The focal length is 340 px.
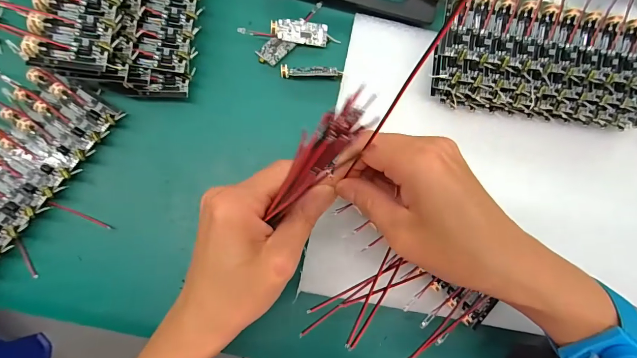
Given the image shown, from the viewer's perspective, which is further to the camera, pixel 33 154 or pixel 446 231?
pixel 33 154

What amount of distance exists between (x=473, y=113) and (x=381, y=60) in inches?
3.26

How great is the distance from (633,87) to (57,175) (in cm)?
41.1

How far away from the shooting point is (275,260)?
0.173 meters

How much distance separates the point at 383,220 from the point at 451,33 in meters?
0.150

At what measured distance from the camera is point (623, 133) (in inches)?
10.18

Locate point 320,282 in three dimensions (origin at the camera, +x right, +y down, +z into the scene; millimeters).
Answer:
(2, 75, 243)

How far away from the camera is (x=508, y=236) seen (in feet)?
0.507

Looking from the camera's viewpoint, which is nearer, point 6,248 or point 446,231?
point 446,231

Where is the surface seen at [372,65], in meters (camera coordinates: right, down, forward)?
(0.044, -0.088, 0.267)

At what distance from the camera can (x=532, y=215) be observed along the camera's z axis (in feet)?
0.877

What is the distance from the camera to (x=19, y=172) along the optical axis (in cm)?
24.7

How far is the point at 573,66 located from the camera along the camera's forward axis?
0.231 m

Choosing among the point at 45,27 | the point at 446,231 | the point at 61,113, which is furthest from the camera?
the point at 61,113

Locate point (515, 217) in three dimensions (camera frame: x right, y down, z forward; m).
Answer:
(0.165, 0.032, 0.269)

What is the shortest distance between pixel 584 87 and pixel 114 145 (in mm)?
343

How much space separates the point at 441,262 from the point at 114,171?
0.765ft

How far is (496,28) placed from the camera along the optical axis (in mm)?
231

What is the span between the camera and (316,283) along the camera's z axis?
24.3cm

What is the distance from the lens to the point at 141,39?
0.818 ft

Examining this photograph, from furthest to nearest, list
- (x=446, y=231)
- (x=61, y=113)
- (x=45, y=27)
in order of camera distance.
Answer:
1. (x=61, y=113)
2. (x=45, y=27)
3. (x=446, y=231)

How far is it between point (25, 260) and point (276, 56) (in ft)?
0.738

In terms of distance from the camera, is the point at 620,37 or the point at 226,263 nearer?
the point at 226,263
